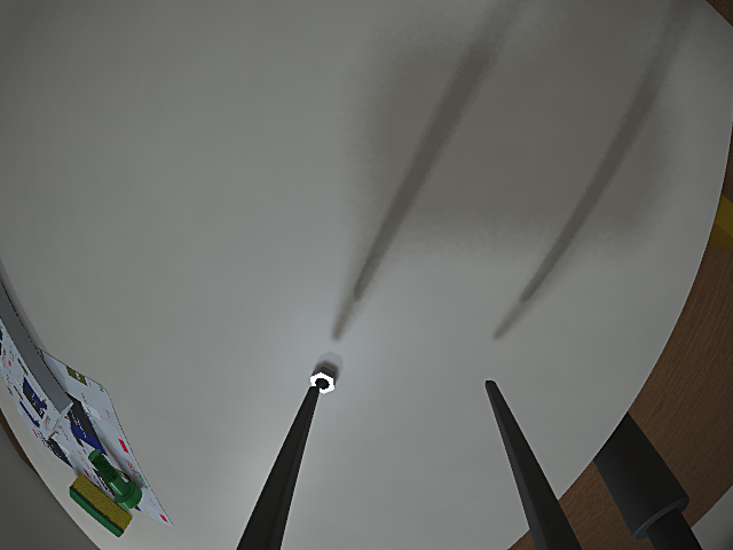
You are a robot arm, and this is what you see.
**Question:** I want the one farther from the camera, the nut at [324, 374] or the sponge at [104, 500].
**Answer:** The sponge is deeper.

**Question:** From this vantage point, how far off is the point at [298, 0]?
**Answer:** About 121 mm.

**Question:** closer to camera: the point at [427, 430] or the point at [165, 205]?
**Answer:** The point at [165, 205], it seems.

